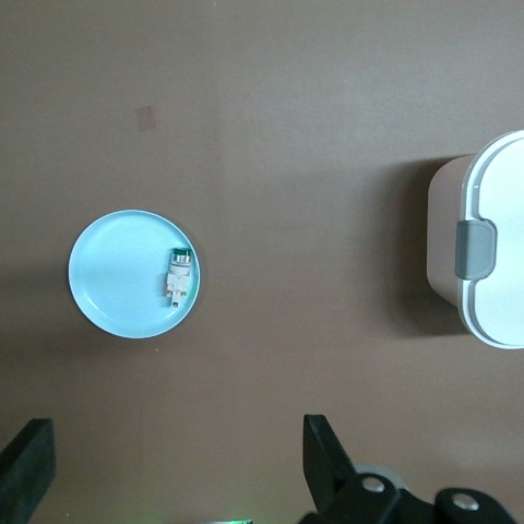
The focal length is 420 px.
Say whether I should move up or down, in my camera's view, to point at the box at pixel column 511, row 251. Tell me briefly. Should be up.
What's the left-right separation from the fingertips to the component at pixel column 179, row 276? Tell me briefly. Something like 29 millimeters to the left.
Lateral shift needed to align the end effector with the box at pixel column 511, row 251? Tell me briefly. Maybe 331 millimeters to the right.
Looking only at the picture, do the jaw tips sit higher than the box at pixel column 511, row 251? No.
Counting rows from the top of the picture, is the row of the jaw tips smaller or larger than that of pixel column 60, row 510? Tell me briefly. The row number is smaller for the jaw tips.
